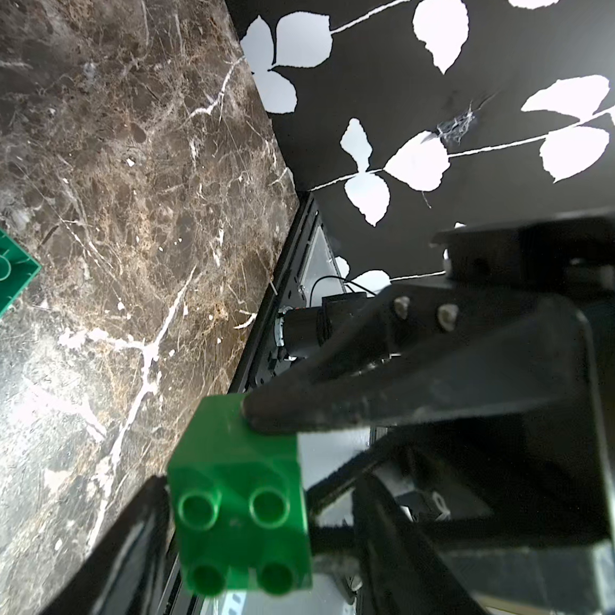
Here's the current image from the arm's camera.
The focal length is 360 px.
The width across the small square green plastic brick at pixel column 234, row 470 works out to 1.1 in.
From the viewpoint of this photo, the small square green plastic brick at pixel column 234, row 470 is 3.2 in away.
